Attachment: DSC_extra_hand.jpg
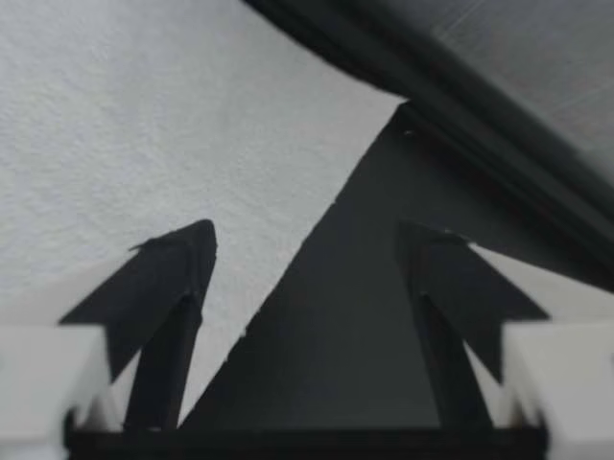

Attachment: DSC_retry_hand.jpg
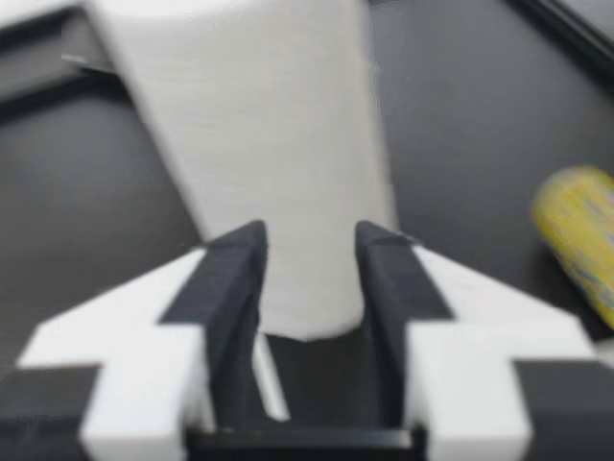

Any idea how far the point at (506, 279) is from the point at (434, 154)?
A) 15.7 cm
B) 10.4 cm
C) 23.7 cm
A

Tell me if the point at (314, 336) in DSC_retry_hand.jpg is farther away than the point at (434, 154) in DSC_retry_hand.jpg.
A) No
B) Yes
A

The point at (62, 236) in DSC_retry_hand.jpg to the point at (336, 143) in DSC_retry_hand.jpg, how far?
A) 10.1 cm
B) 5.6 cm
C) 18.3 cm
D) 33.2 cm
D

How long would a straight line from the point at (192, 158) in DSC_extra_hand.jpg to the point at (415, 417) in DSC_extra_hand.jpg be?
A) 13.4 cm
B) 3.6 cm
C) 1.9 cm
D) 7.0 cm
A

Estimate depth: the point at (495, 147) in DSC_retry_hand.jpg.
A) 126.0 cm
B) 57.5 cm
B

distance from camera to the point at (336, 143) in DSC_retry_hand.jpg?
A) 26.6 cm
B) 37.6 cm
B

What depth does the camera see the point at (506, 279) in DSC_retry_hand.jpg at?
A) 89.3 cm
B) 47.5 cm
B

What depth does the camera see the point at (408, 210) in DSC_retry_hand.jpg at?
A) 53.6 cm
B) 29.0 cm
A

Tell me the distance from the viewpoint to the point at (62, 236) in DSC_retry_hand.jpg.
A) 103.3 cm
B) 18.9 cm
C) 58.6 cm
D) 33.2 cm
C

